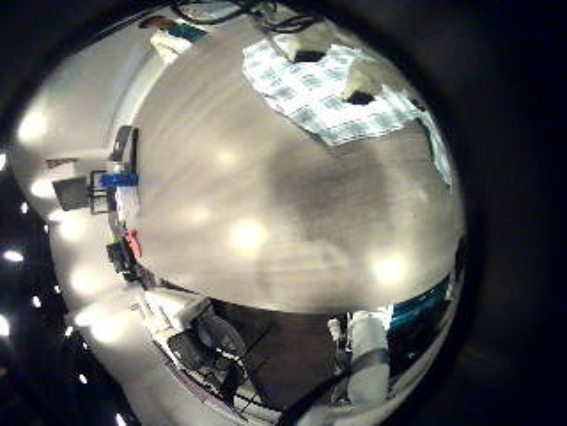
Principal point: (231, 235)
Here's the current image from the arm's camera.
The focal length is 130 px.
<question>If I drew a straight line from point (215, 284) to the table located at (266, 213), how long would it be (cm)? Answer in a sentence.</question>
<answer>It's about 25.3 cm.</answer>
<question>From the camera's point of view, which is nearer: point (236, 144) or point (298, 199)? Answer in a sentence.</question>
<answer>Point (298, 199) is closest.</answer>
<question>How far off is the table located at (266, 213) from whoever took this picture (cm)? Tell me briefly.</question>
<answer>Somewhere near 24.1 cm.</answer>
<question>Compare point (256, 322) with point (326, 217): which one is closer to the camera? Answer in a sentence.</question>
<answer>Point (326, 217) is nearer.</answer>
